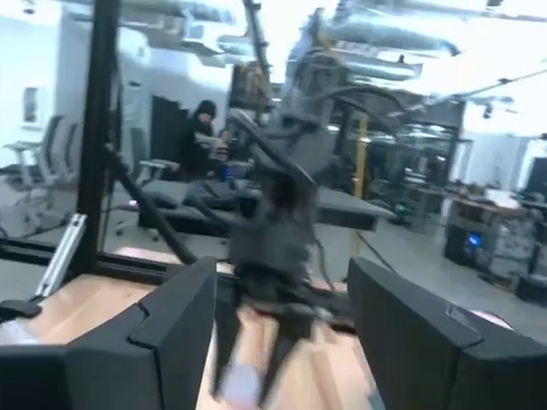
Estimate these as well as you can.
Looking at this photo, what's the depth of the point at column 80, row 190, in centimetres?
62.1 centimetres, roughly.
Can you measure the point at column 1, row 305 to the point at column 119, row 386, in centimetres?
I'd say 56.2 centimetres.
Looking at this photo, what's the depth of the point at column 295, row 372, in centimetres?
Approximately 46.9 centimetres.
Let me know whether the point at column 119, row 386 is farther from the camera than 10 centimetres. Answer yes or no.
no
